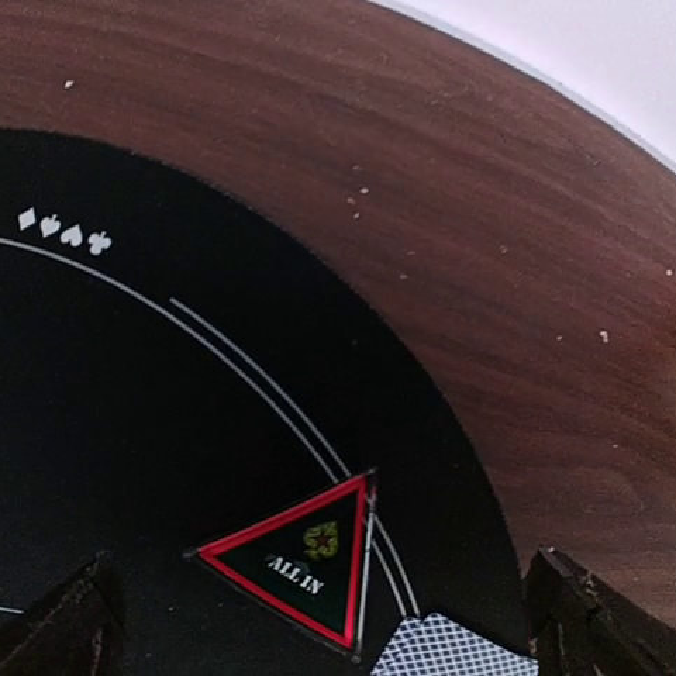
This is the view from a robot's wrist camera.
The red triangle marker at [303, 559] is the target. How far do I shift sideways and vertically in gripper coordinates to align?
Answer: 0.007 m to the left / 0.038 m down
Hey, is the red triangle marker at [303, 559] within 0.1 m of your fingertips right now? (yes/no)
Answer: yes
